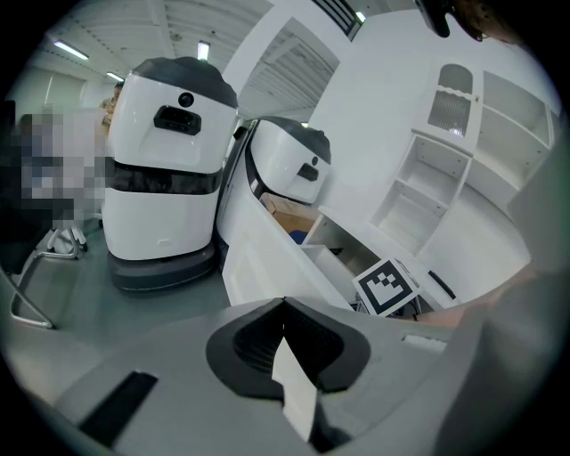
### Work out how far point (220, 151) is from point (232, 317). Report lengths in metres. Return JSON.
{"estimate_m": 0.640}

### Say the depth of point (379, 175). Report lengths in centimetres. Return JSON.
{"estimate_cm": 73.5}

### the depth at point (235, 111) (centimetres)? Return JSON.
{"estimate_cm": 45.8}

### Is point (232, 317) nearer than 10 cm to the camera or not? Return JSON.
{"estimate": true}

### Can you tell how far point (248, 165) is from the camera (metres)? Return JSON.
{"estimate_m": 0.692}

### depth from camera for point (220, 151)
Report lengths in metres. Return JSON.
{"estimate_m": 0.513}

